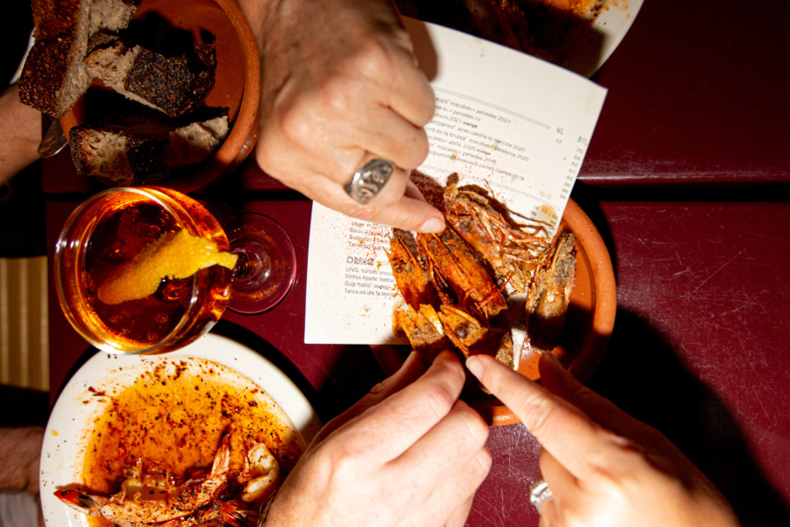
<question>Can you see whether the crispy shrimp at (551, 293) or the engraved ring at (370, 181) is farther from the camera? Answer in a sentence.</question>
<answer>The crispy shrimp is deeper.</answer>
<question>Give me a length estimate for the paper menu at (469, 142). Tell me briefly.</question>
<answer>Probably 22 cm.</answer>
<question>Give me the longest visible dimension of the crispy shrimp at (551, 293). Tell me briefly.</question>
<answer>Around 7 cm, longest side.</answer>
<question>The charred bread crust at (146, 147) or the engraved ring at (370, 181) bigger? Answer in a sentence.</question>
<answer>The charred bread crust comes out bigger.</answer>
